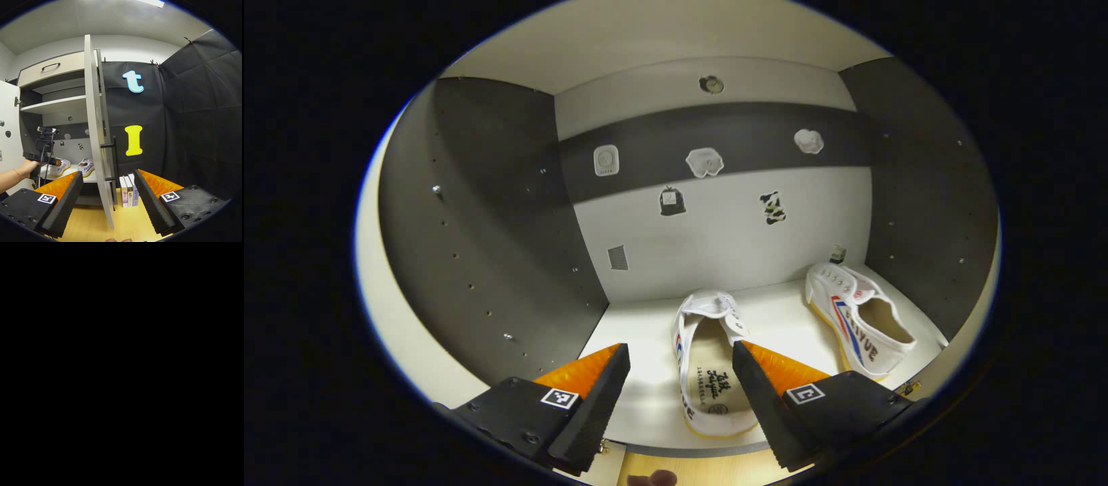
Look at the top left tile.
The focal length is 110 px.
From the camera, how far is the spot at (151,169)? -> 103.6 cm.
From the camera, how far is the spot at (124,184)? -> 57.7 cm.
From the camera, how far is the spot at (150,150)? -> 103.9 cm.
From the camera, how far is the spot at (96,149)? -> 19.3 cm.
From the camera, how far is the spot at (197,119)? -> 68.0 cm.
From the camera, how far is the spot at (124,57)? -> 107.3 cm.
